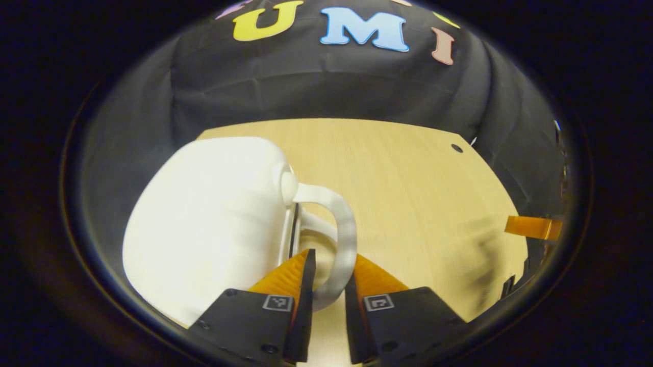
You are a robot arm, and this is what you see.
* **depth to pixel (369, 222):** 11.5 in
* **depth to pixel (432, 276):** 7.9 in
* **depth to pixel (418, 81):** 21.5 in
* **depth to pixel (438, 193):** 13.1 in
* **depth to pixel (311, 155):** 17.0 in
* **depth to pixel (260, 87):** 24.8 in
